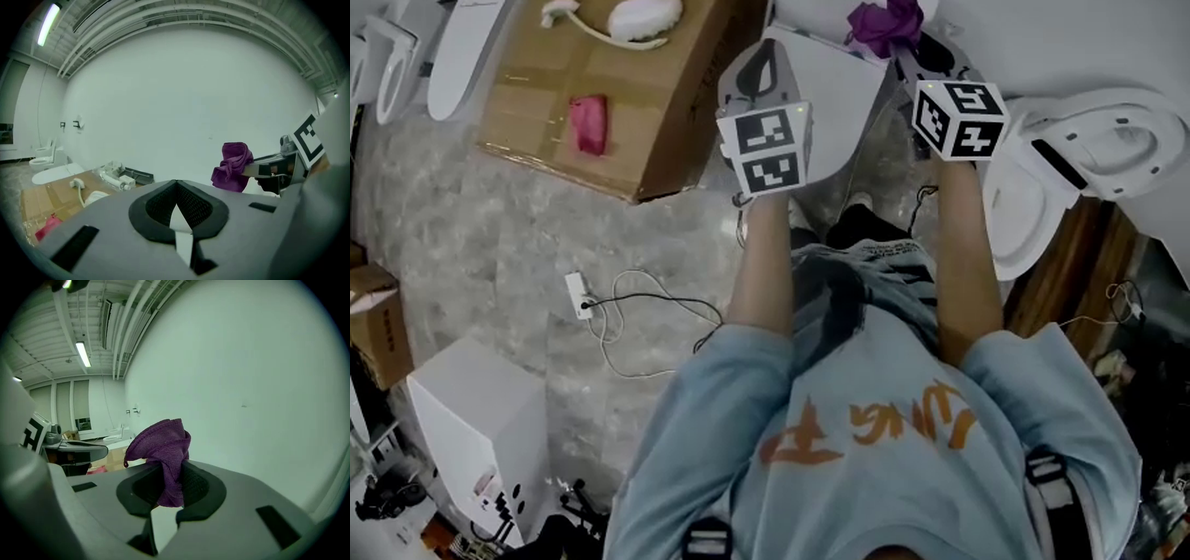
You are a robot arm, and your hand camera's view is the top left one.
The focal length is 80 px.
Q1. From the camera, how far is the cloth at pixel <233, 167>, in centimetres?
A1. approximately 14.0 cm

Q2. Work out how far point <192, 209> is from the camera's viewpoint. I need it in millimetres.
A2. approximately 69 mm

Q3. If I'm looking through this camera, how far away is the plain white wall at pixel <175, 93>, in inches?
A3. approximately 25.1 in

